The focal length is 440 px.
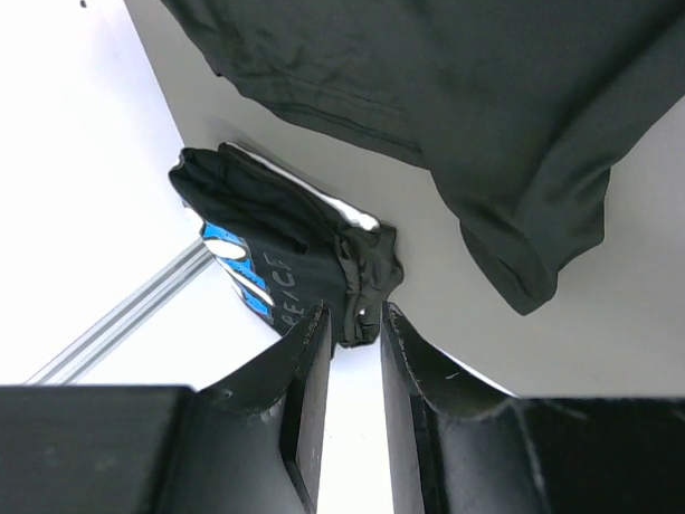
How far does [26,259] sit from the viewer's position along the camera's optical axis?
467 millimetres

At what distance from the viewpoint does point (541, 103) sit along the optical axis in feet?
0.719

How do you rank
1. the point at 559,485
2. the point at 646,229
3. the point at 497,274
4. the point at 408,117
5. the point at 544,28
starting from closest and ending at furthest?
1. the point at 559,485
2. the point at 544,28
3. the point at 646,229
4. the point at 408,117
5. the point at 497,274

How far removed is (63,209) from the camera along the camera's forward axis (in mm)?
473

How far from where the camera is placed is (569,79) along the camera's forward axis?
205 mm

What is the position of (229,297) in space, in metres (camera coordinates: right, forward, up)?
(-0.161, 0.625, -0.058)

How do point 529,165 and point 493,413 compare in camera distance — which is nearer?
point 493,413

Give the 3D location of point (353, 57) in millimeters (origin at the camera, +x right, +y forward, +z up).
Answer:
(7, 280, 129)

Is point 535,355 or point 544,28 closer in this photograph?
point 544,28

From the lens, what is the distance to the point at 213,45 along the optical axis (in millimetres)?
336

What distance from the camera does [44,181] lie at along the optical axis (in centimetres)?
44.3

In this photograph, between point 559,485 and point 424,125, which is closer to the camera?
point 559,485

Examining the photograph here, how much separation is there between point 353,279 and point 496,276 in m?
0.155

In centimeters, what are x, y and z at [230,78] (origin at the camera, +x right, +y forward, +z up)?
(-8.9, 34.8, 14.2)

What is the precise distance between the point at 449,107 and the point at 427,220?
114 millimetres

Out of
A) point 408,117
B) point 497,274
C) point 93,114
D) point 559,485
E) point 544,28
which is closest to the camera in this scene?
point 559,485

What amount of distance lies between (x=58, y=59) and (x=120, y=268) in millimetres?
261

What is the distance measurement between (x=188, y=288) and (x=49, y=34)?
351 millimetres

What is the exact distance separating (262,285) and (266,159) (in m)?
0.144

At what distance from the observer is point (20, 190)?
0.429m

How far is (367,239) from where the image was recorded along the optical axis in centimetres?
38.5

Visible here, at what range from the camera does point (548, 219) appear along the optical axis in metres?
0.230

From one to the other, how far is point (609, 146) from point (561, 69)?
4.3 cm
